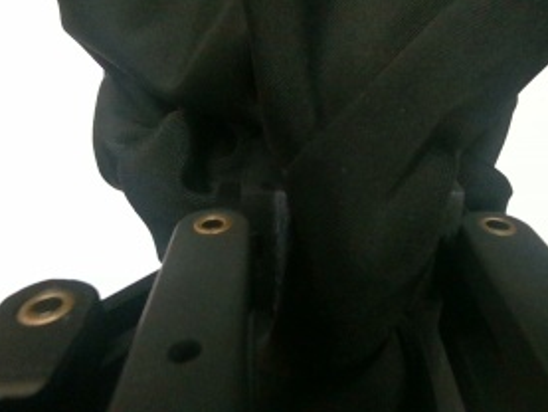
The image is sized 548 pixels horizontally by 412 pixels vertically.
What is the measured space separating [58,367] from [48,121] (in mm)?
280

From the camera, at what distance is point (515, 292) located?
63 mm

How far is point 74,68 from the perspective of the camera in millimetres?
301

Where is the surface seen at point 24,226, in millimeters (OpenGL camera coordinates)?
(-158, -13, -284)

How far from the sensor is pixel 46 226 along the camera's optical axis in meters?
0.285

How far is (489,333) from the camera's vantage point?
65 millimetres

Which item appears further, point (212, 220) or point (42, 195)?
point (42, 195)

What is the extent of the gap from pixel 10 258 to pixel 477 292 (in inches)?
11.42

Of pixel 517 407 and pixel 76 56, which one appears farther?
pixel 76 56

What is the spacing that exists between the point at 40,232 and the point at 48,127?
0.070 m

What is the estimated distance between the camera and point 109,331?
2.84 inches

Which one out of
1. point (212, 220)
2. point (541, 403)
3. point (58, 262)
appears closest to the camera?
point (541, 403)

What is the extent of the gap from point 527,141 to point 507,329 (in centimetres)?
30.1

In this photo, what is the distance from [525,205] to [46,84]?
346 mm

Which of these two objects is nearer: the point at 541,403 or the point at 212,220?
the point at 541,403

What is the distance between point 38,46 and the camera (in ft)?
0.988

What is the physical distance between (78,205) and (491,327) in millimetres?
277

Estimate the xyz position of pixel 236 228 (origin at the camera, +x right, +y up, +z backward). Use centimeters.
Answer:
(-0.7, -0.4, -7.9)

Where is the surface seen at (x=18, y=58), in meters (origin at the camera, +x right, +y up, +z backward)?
(-0.171, 0.100, -0.299)

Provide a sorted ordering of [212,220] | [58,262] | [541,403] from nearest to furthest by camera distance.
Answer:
1. [541,403]
2. [212,220]
3. [58,262]

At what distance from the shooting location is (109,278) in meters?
0.283

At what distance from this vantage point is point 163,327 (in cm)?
5.8

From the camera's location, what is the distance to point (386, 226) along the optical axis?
0.077 m
